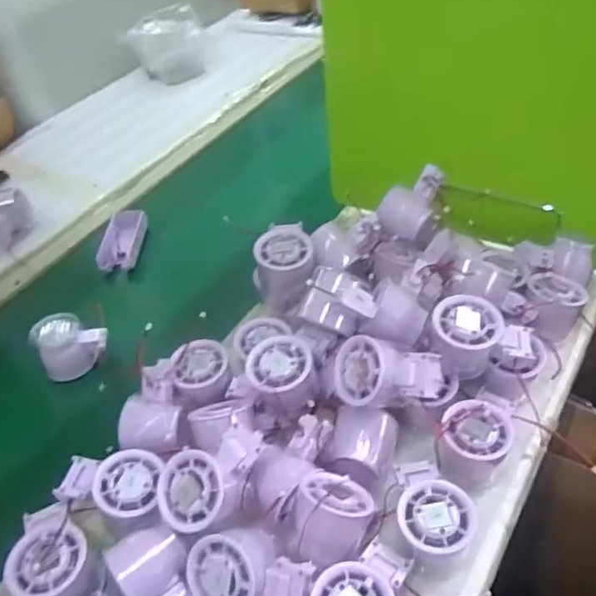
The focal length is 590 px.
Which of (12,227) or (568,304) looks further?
(12,227)

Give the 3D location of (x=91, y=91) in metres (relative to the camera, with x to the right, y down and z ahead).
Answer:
(-0.409, -0.409, 1.177)

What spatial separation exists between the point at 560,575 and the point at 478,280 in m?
0.658

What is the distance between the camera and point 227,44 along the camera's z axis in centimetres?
116.3

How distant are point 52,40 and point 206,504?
97.6 cm

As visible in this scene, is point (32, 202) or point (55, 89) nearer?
point (32, 202)

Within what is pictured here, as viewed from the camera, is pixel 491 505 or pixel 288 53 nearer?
pixel 491 505

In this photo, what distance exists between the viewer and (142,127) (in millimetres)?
1076

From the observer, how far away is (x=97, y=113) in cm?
111.8

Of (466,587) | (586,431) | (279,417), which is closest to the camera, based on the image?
(466,587)

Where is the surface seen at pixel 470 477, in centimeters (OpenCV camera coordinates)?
(15.1, 15.8, 51.0)

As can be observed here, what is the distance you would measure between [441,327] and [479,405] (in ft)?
0.244

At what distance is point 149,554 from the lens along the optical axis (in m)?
0.442

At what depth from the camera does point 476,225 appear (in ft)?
2.276

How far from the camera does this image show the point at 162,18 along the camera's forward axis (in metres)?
1.168

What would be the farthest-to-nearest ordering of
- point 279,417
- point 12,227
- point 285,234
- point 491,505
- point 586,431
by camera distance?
point 12,227 → point 586,431 → point 285,234 → point 279,417 → point 491,505

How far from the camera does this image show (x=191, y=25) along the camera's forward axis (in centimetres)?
116.1

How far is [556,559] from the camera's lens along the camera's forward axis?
0.955 meters

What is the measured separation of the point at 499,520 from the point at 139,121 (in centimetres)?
91.8

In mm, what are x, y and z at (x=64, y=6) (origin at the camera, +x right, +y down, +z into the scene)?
(-424, -530, 1083)

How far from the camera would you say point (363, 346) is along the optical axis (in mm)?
494

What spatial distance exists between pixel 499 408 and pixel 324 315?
17.6 centimetres

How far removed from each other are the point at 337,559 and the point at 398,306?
0.735ft
